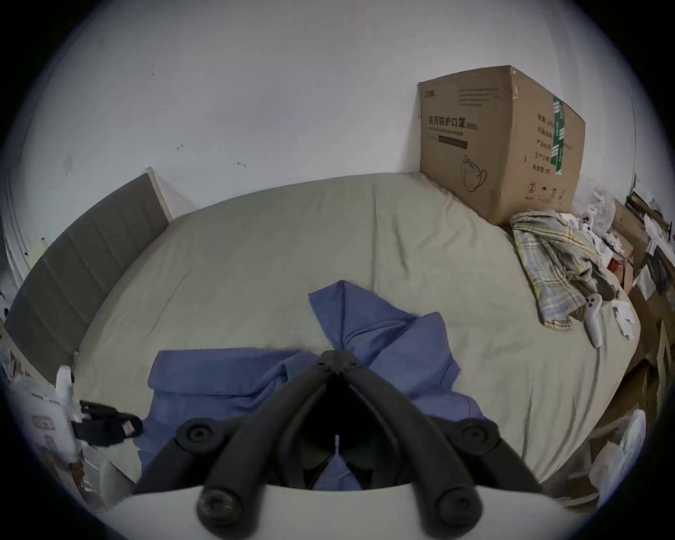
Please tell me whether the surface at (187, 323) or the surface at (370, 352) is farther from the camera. surface at (187, 323)
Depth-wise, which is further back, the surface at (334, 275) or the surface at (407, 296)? surface at (334, 275)
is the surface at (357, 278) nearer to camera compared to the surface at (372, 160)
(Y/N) Y
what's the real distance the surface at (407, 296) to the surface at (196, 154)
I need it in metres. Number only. 1.168
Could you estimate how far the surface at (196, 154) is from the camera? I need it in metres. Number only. 0.765
